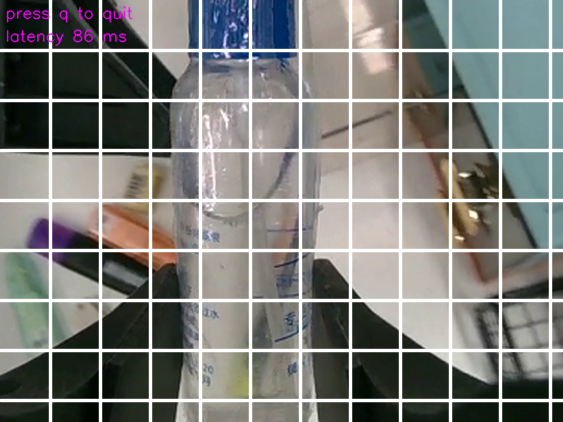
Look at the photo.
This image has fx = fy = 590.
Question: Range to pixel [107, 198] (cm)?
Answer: 43.8

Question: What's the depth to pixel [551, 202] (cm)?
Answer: 24.6

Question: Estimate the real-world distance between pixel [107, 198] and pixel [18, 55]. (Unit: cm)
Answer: 20.9

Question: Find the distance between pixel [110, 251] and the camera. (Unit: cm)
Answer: 41.7

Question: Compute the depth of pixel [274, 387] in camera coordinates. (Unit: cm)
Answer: 13.4

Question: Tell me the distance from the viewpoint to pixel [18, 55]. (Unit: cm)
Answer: 23.8

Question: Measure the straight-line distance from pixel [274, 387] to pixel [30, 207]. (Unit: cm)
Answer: 36.9

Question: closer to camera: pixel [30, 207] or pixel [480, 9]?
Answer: pixel [480, 9]

